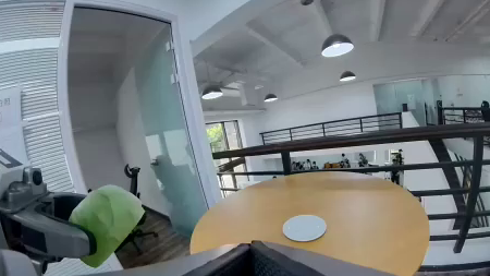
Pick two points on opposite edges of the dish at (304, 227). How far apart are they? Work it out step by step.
Physical size ≈ 15.6 cm
Edges: (282, 228), (326, 228)
Size in pixels = 326 - 282 = 44 px
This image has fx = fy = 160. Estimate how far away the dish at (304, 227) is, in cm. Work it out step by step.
Distance from the camera = focal length × physical size / size in pixels = 160 × 15.6 / 44 = 56.7 cm
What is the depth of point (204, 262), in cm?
7.8
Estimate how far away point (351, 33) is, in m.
4.012
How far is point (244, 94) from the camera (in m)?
4.586
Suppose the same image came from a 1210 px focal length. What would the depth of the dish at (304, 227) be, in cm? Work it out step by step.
Distance from the camera = focal length × physical size / size in pixels = 1210 × 15.6 / 44 = 429.0 cm
